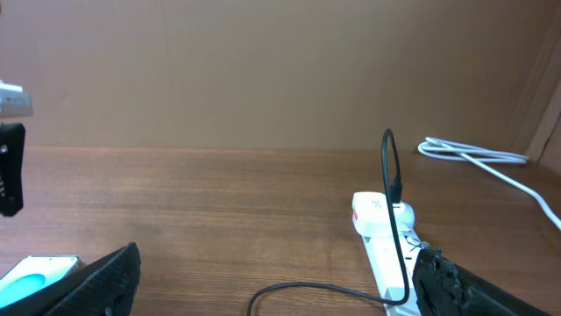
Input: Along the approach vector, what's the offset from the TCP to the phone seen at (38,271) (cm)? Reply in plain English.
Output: 15.9 centimeters.
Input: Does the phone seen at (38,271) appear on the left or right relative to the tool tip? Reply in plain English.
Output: Confirmed: left.
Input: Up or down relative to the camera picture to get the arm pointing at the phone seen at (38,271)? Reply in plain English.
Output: The gripper should go down.
